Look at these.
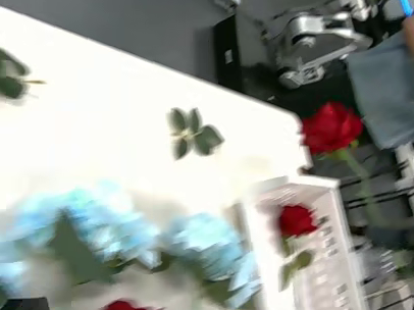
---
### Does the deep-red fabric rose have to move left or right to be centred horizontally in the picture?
left

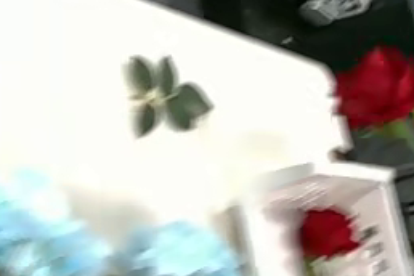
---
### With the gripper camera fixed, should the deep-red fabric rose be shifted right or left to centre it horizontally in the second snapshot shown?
left

